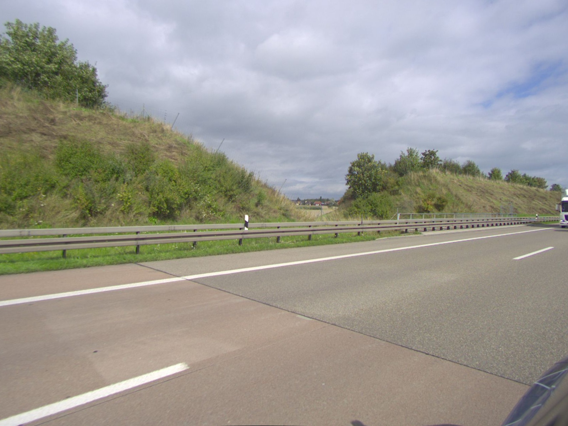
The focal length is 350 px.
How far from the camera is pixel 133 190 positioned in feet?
48.9

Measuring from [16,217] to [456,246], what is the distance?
1688 cm

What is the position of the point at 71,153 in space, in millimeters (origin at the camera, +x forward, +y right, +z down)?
(14456, -9038, -2421)

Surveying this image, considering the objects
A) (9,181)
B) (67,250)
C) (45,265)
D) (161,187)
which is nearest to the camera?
(45,265)

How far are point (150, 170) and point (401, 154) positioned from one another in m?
60.6

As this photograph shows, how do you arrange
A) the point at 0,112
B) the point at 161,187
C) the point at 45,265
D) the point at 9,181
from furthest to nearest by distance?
the point at 0,112 > the point at 161,187 > the point at 9,181 > the point at 45,265

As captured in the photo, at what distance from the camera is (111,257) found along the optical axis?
9624 millimetres

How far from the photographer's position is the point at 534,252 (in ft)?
43.4

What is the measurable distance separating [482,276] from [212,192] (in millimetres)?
12788

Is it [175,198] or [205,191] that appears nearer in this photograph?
[175,198]

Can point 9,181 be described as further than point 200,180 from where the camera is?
No

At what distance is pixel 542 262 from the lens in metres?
10.8

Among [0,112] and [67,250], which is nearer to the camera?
[67,250]

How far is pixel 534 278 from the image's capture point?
26.9ft

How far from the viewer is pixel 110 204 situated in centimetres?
1404

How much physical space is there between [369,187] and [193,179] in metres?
40.5

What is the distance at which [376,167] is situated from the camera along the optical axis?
53559 mm

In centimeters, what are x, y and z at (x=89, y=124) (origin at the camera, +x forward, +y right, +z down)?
(1982, -1130, -493)

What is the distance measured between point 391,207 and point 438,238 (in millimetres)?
30620

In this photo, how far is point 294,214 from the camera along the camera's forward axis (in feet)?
72.6

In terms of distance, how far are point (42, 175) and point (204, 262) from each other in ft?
25.4

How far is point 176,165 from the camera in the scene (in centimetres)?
1757

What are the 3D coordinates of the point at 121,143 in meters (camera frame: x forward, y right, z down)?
(19.79, -9.41, -3.86)
